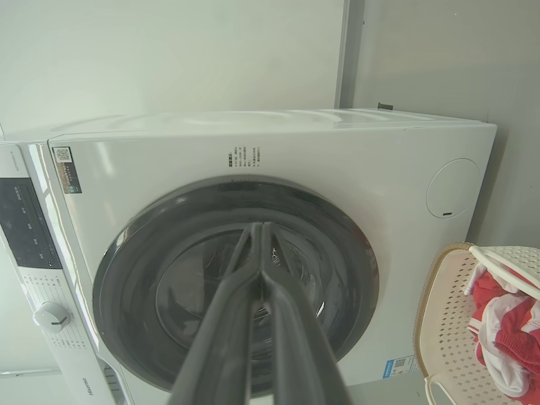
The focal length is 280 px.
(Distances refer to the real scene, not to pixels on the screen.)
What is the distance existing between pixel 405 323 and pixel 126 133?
63.4 centimetres

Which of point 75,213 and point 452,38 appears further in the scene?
point 452,38

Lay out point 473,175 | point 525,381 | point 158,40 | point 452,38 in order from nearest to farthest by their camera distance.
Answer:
point 525,381 < point 473,175 < point 452,38 < point 158,40

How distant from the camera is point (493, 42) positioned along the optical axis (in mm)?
492

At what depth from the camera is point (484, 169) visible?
46.2 centimetres

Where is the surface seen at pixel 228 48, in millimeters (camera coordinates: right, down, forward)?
(-130, -482, 905)

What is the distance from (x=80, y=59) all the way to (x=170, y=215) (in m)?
0.78

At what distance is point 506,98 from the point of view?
0.47 m

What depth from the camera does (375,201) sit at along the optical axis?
0.46m

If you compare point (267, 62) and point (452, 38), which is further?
point (267, 62)

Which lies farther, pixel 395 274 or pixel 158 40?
pixel 158 40

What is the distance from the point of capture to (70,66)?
0.88 meters

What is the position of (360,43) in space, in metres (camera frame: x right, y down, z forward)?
(0.311, -0.541, 0.976)

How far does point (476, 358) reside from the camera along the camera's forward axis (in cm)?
46.8

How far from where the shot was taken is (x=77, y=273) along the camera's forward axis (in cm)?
44.6

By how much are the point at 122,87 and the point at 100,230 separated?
66.9cm

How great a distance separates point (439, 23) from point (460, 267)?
21.29 inches

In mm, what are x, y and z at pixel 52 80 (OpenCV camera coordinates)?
(-675, -380, 882)

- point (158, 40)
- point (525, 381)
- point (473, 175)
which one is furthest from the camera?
point (158, 40)

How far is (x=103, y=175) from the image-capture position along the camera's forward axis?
1.325ft

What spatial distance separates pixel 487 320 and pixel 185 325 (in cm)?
51.1

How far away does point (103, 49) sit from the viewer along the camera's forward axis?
0.87 meters

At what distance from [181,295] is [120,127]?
313 mm
